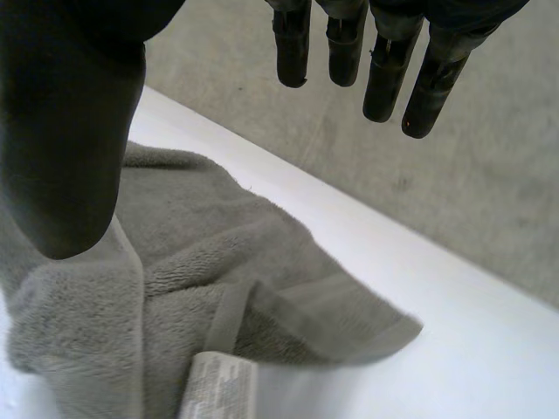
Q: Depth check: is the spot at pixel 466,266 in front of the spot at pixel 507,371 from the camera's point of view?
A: No.
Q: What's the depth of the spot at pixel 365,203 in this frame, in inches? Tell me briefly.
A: Roughly 27.5 inches from the viewpoint.
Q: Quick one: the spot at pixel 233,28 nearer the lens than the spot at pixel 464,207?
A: No.
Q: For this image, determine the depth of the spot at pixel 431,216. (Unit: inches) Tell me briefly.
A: Depth: 25.2 inches.
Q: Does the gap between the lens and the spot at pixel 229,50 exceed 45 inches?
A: No.
